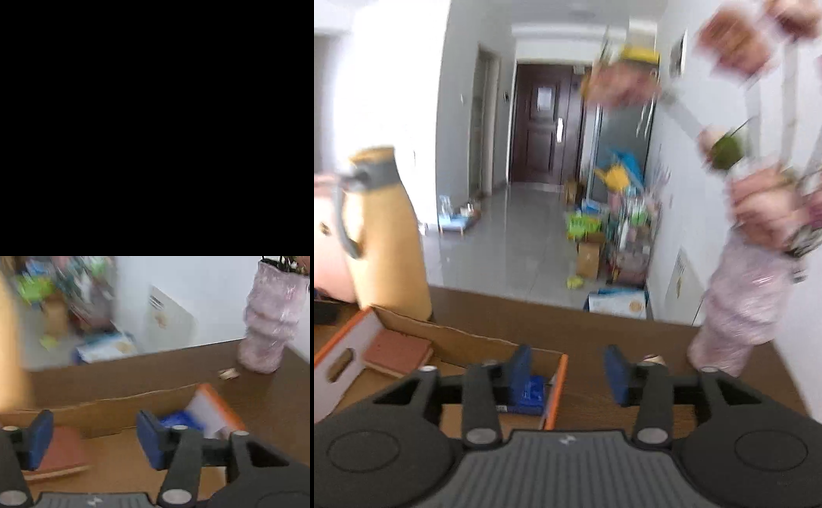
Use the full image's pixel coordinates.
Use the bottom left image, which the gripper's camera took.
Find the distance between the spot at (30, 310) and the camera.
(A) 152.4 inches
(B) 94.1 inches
B
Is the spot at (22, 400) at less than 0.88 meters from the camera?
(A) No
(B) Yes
B
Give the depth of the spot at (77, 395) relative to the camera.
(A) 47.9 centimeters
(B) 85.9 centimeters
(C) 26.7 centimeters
A
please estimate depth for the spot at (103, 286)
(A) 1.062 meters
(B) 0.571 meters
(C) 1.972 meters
C
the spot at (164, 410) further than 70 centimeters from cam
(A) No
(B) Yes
A
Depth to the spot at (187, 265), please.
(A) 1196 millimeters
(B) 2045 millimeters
A
